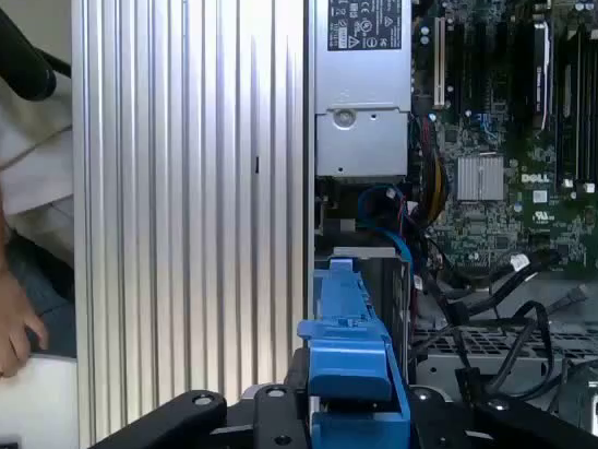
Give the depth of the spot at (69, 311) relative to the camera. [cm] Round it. That's 74 cm.
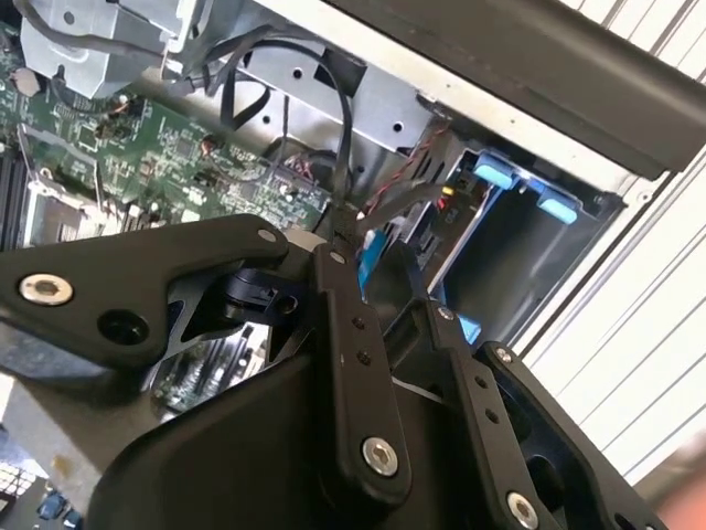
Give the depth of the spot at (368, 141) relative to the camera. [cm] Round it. That's 33 cm.
